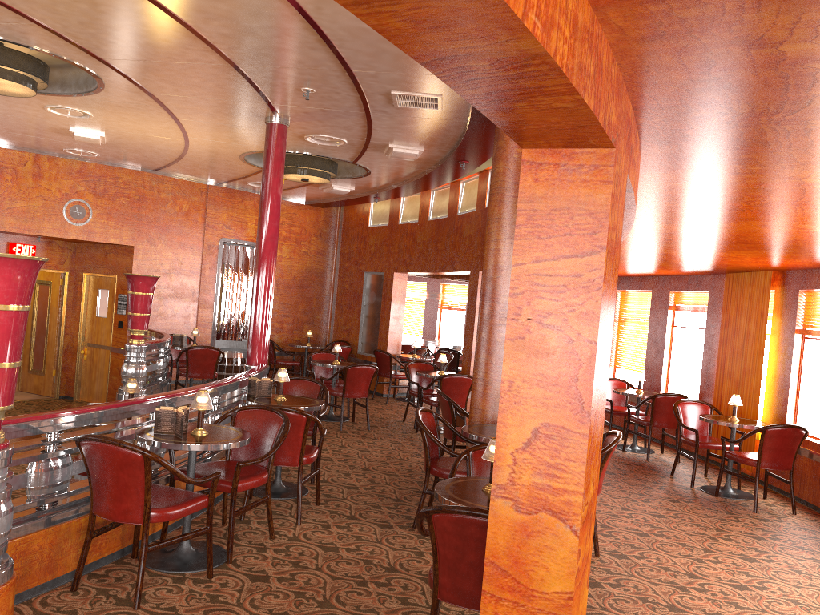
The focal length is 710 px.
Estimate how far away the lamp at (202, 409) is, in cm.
406.8
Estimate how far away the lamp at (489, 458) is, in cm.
337.5
